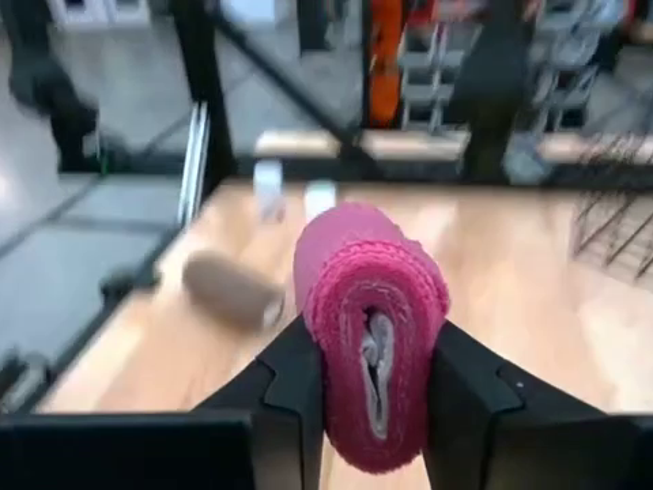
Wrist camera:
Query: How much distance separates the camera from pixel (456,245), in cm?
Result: Approximately 46.9 cm.
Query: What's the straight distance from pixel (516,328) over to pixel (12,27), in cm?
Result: Estimated: 70.1 cm.
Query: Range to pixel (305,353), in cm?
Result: Depth: 7.7 cm.
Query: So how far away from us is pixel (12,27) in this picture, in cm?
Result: I'd estimate 56.7 cm.
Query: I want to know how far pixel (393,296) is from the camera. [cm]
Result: It's roughly 8.3 cm from the lens.
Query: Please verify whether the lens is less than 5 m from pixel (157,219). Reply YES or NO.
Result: YES
